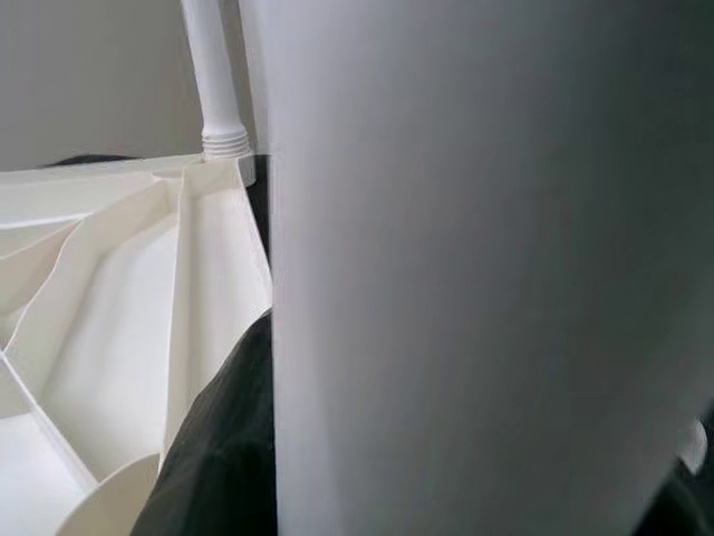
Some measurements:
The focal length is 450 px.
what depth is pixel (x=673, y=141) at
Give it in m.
About 0.050 m.
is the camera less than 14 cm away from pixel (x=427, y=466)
Yes.
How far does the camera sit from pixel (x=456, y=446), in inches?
About 2.4 in.
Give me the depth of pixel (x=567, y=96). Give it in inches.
About 2.0 in.
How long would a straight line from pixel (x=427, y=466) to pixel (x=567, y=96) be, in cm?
About 5.0 cm.
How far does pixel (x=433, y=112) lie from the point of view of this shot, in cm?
About 5.3 cm.
